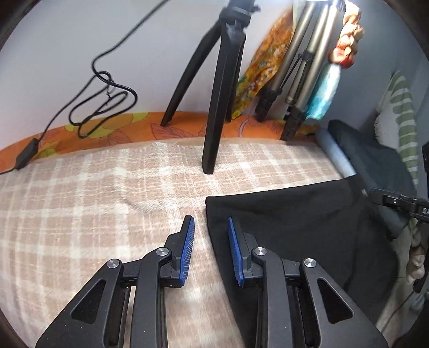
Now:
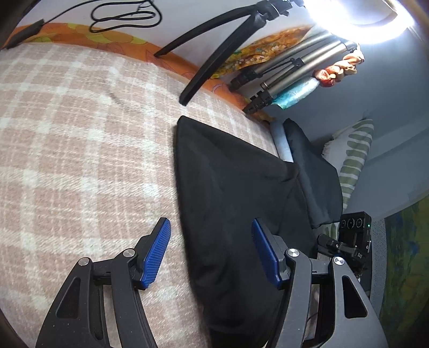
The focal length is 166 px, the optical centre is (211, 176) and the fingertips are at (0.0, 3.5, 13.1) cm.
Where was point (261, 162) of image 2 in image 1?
[319, 200]
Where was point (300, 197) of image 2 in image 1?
[373, 214]
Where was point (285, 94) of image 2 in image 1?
[315, 100]
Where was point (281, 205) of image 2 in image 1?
[352, 235]
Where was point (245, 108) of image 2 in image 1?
[283, 135]
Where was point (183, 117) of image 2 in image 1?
[208, 197]
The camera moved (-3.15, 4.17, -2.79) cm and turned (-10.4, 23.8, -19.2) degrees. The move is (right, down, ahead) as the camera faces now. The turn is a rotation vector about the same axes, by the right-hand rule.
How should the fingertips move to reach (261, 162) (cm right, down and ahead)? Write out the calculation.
Same point in image 1: (319, 200)
Lens distortion: too large to triangulate
Depth by eye ≈ 22.4 cm
Right of the camera ≈ 6.9 cm
Down from the camera ≈ -2.1 cm
Offset = (right, down, depth) - fingertips = (6.9, -2.1, 22.4) - (0.0, 3.5, 13.1) = (6.9, -5.6, 9.3) cm
Between the fingers? no
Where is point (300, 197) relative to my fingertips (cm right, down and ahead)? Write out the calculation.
Same point in image 1: (373, 214)
Lens distortion: too large to triangulate
Depth by eye ≈ 26.9 cm
Right of the camera ≈ 16.0 cm
Down from the camera ≈ 3.8 cm
Offset = (right, down, depth) - fingertips = (16.0, 3.8, 26.9) - (0.0, 3.5, 13.1) = (16.0, 0.3, 13.8) cm
Between the fingers? no
